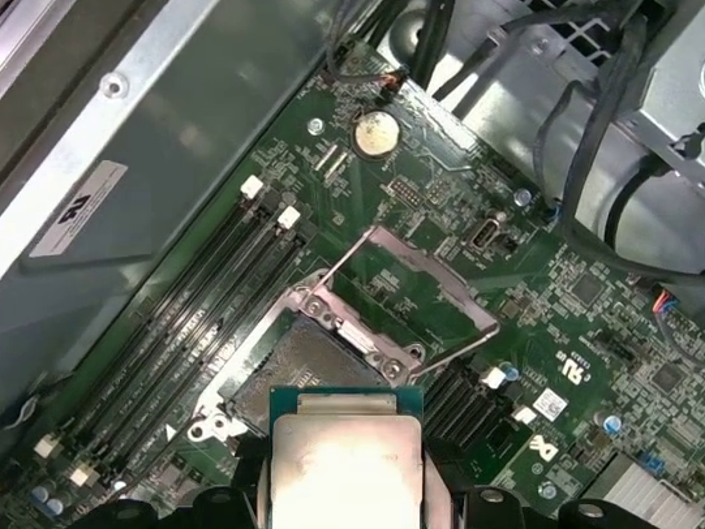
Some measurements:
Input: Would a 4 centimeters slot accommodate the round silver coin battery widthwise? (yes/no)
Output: yes
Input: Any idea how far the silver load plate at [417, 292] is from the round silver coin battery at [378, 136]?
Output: Just about 7.5 centimeters.
